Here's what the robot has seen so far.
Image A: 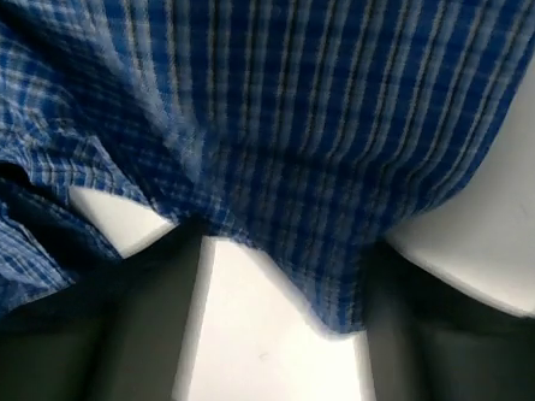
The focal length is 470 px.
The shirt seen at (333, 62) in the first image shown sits 3.9in from the camera.
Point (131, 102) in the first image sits 6.3in from the camera.
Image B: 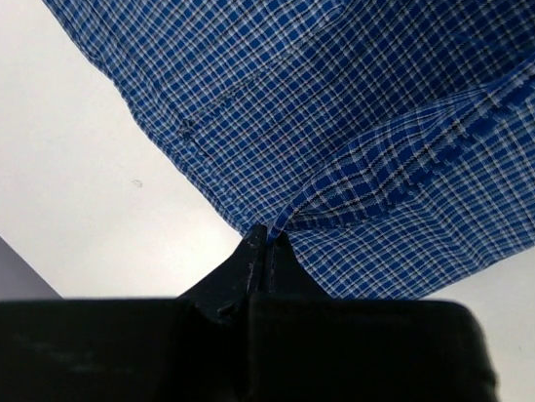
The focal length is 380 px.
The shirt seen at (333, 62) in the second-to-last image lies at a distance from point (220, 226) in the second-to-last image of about 3.7in.
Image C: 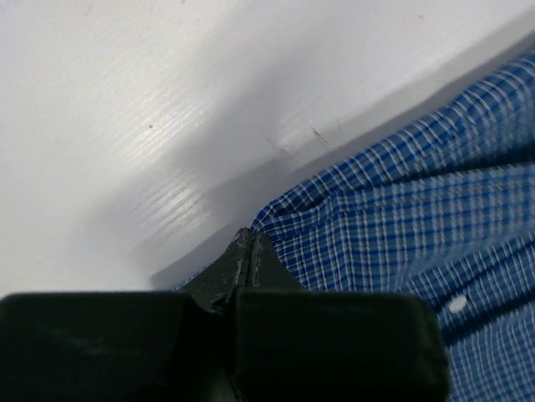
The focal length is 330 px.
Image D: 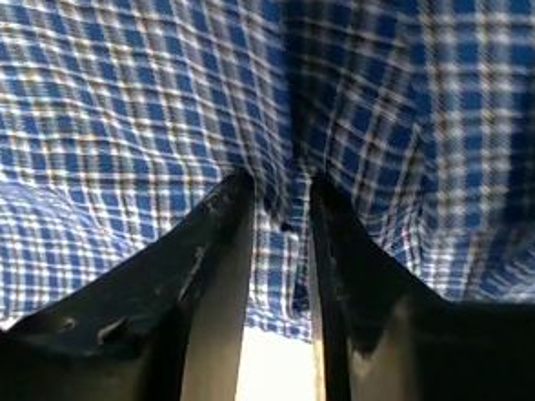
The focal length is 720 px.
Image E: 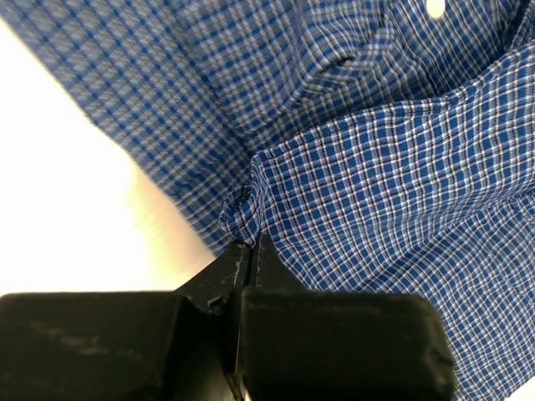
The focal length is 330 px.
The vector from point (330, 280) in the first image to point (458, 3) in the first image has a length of 3.1in.
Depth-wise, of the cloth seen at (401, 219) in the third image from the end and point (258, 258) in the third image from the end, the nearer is point (258, 258) in the third image from the end.
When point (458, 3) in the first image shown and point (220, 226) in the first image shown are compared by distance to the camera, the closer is point (458, 3) in the first image shown.
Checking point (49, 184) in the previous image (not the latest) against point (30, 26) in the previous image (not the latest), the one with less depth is point (30, 26) in the previous image (not the latest).
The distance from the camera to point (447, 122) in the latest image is 6.0in.
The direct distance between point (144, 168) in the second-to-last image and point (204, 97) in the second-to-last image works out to 1.1in.
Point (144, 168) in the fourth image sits 5.9in from the camera.
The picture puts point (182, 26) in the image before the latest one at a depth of 4.6in.
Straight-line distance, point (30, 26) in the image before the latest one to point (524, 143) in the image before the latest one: 3.5in.
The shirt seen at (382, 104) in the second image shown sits 6.9in from the camera.
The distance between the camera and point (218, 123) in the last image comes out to 6.4in.
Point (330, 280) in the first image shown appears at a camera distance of 5.2in.
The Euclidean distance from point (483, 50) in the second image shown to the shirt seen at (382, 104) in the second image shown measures 1.8in.
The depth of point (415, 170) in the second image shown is 6.0in.
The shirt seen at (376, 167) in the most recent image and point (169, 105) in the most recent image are 4.0in apart.
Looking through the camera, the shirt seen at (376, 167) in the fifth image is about 6.0in away.
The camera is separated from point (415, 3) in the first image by 3.5in.
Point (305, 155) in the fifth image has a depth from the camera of 5.9in.
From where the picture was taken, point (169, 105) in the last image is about 6.1in away.
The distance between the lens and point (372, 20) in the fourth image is 4.1in.
